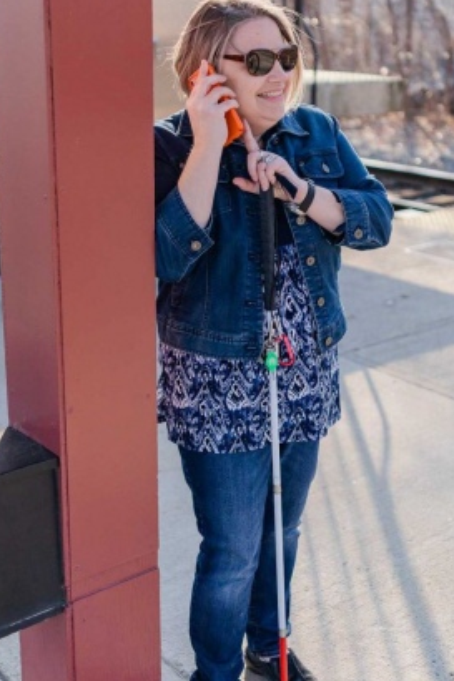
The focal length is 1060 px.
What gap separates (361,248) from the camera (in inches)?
97.9

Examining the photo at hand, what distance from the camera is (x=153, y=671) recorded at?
2446mm

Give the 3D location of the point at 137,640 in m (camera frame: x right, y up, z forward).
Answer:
(-0.20, -0.66, 2.39)

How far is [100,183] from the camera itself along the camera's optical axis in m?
2.07

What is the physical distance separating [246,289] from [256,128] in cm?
36

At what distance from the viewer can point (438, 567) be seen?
3450mm

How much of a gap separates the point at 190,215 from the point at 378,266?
16.2ft

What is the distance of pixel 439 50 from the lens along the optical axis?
1944cm

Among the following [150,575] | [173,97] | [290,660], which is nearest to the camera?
[150,575]

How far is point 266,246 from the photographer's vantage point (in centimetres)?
227

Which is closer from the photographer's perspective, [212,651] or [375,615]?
[212,651]

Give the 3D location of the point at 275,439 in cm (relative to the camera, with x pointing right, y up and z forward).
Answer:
(11, -22, 235)

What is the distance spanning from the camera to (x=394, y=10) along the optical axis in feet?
67.6

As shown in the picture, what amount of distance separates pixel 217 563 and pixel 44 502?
1.64 feet

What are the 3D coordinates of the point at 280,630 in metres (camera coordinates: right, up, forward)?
(0.12, -0.67, 2.49)

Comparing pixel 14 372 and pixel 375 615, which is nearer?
pixel 14 372

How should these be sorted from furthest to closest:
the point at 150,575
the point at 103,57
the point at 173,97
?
the point at 173,97 > the point at 150,575 > the point at 103,57

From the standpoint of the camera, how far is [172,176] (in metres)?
2.32

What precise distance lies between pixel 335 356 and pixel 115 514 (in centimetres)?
66

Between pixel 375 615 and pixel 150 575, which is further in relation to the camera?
pixel 375 615

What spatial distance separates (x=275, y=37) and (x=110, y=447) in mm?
936

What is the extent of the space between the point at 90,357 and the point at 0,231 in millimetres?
360

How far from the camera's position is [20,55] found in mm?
2022
